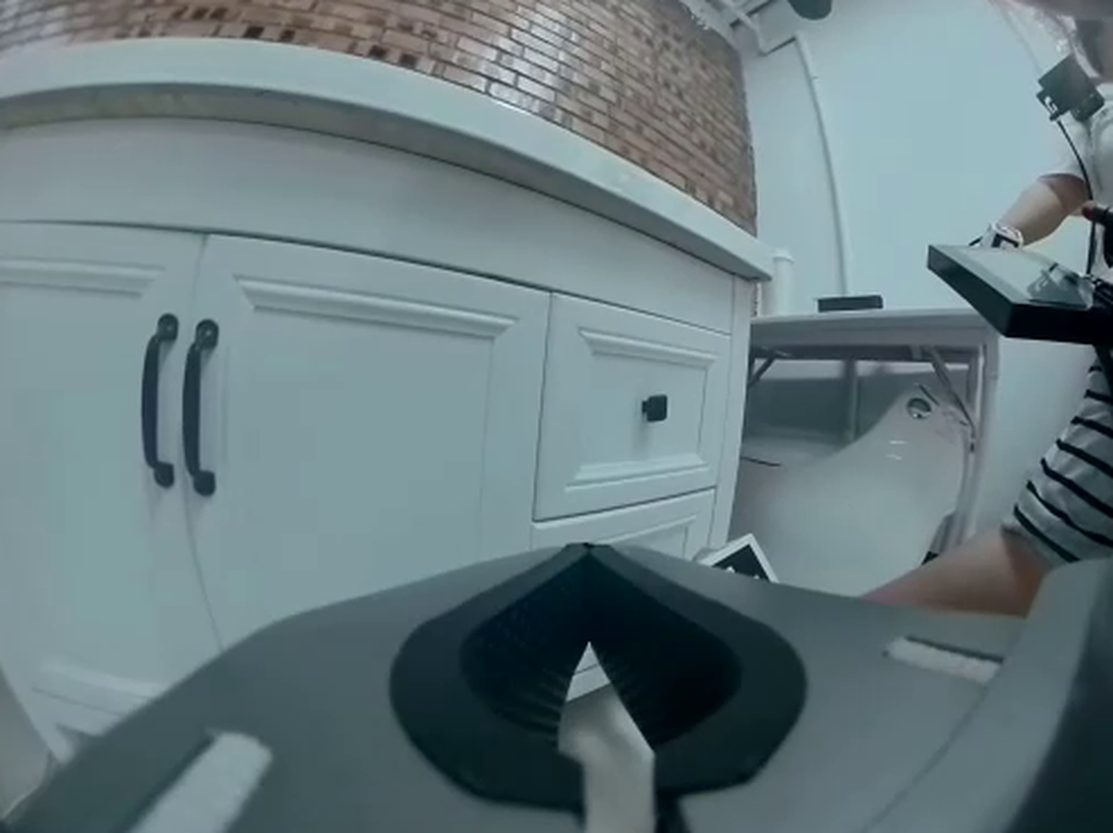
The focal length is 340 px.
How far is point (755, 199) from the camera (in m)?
1.402
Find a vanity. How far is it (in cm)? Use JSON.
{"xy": [289, 332], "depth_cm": 19.9}
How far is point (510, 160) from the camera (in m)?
0.255
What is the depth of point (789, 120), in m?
1.222
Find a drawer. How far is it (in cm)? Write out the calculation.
Position in the image: (611, 451)
Endpoints: (627, 506), (643, 315)
Apparent span = √((643 - 627)² + (506 - 315)²) = 192 px
Physical span ≈ 21.8 cm
Depth = focal length × physical span / apparent span = 340 × 21.8 / 192 = 38.6 cm
